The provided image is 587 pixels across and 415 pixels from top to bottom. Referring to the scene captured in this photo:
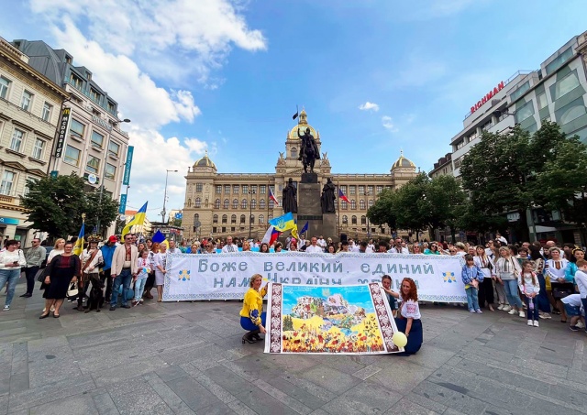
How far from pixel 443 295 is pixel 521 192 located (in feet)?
63.5

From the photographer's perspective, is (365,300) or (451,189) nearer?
(365,300)

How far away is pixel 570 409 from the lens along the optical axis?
2.80 metres

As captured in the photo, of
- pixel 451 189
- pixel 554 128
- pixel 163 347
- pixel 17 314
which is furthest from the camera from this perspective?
pixel 451 189

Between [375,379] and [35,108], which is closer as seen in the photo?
[375,379]

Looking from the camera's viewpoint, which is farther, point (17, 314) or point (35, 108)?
point (35, 108)

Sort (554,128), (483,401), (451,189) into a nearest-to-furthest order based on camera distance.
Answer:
(483,401) < (554,128) < (451,189)

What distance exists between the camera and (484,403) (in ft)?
9.41

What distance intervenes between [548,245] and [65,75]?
44053mm

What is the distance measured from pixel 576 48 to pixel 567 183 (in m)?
18.0

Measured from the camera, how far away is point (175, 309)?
273 inches

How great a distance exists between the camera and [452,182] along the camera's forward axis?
3578 centimetres

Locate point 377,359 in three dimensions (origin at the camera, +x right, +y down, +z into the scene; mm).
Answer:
(1293, 2346, 4004)

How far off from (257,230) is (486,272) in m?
62.6

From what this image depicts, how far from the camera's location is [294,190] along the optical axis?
622 inches

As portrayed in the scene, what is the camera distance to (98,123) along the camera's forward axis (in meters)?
33.6

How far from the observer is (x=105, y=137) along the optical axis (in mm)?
34625

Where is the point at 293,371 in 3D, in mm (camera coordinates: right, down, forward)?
(-6, 2254, 3566)

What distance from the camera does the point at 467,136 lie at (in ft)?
147

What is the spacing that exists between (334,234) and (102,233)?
1128 inches

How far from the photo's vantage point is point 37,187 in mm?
18391

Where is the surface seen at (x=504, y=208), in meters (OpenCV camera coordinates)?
(20.77, 0.09, 25.53)

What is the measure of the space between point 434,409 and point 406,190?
42.3 metres
